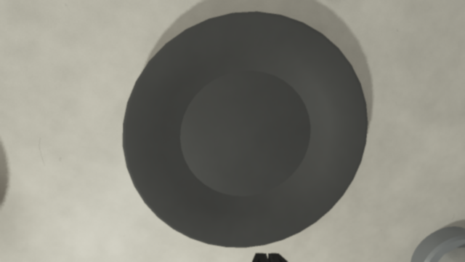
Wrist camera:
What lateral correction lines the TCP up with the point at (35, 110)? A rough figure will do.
Left 19 centimeters.

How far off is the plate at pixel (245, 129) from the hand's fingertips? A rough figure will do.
Approx. 15 centimeters.

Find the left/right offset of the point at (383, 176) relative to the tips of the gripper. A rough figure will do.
Right 15 centimeters.

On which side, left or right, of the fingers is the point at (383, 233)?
Right.

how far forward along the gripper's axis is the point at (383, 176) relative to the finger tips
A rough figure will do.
Approx. 18 centimeters.

